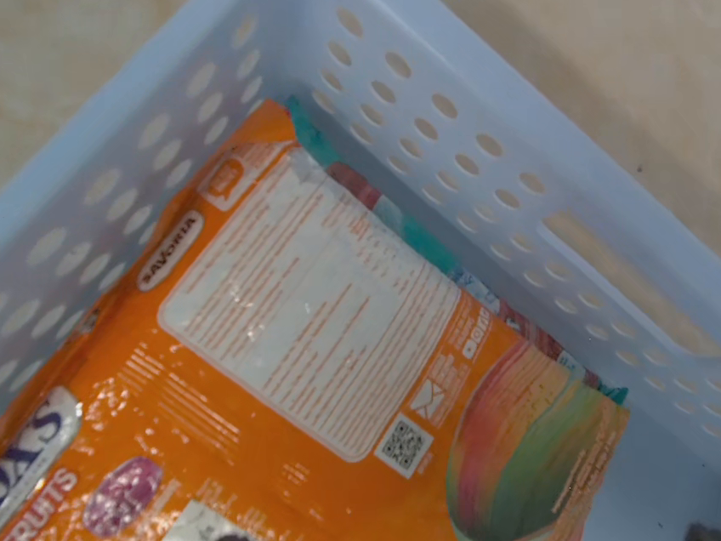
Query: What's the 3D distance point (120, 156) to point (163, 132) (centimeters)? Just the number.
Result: 1.1
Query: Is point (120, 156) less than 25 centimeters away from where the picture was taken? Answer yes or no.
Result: yes
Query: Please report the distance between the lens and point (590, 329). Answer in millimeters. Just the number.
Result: 184
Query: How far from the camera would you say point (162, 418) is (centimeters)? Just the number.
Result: 15.2
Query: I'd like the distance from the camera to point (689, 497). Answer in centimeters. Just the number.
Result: 20.7
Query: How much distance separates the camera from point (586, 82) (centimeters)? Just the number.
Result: 22.2
